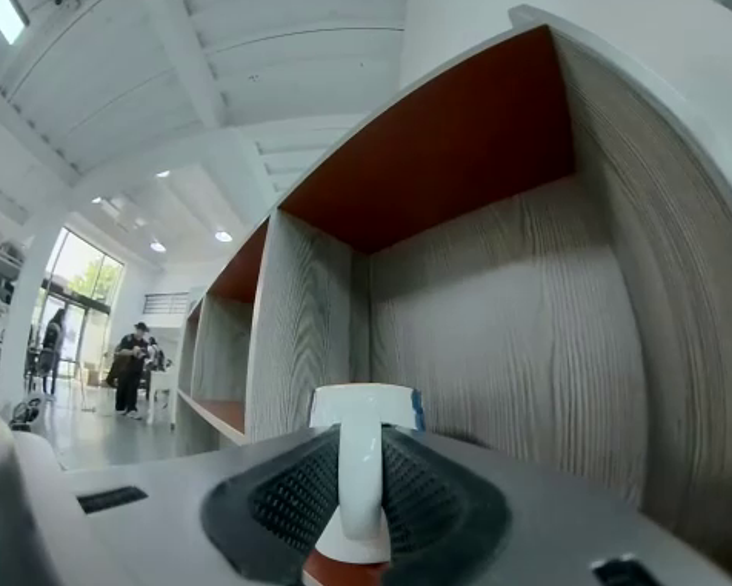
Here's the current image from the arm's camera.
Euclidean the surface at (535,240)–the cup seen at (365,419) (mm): 186
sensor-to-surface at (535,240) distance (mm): 165
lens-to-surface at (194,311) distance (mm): 514
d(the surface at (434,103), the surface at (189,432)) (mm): 860
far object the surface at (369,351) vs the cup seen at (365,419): surface at (369,351)
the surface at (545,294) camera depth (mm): 153
